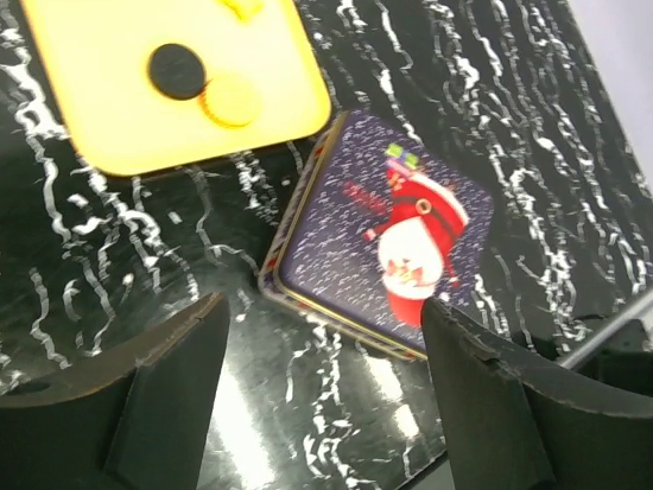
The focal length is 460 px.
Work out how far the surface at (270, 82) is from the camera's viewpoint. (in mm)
About 425 millimetres from the camera.
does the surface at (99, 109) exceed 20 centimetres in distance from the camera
yes
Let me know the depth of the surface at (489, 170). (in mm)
Its depth is about 531 millimetres.
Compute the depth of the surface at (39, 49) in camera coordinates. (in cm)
34.8 centimetres or so.
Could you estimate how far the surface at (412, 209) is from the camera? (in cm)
The camera is 39.1 centimetres from the surface at (412, 209).
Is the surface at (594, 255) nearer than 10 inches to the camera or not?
no
